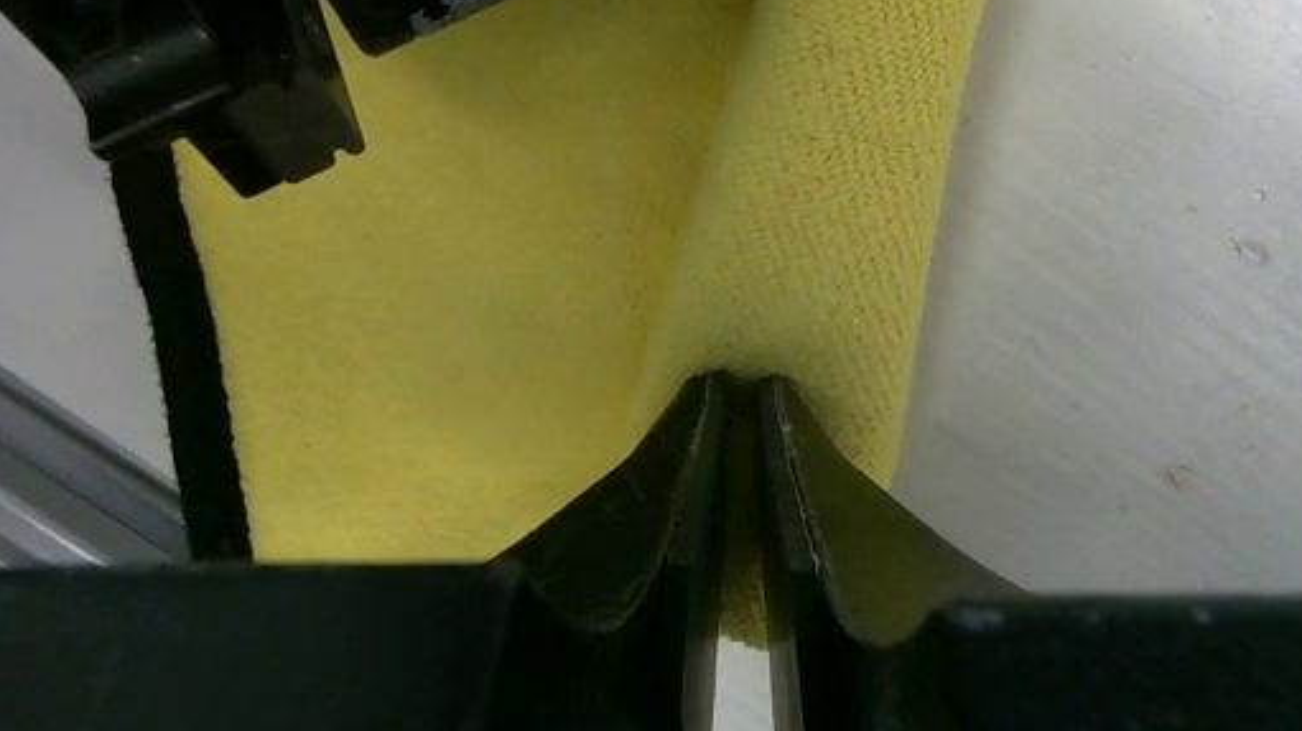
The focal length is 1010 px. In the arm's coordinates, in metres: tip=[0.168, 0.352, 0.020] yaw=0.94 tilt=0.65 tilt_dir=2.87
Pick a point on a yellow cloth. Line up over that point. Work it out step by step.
Yellow cloth: pixel (551, 240)
Going straight down, the gripper lands at: (739, 401)
Offset right in the picture ≈ -0.031 m
Offset up in the picture ≈ 0.022 m
Picture right, in the arm's axes = (cos(yaw), sin(yaw)) = (cos(0.94), sin(0.94)) = (0.590, 0.808)
Picture up, in the arm's axes = (-sin(yaw), cos(yaw)) = (-0.808, 0.590)
Move = offset right × picture right + offset up × picture up = -0.031 × (0.590, 0.808) + 0.022 × (-0.808, 0.590) = (-0.036, -0.012) m
New position = tip + move = (0.168, 0.352) + (-0.036, -0.012) = (0.132, 0.340) m
Length of the move = √((-0.036)² + (-0.012)²) = 0.038 m
Lined up to begin with (within 0.02 m)? 0.038 ≥ 0.02, so no
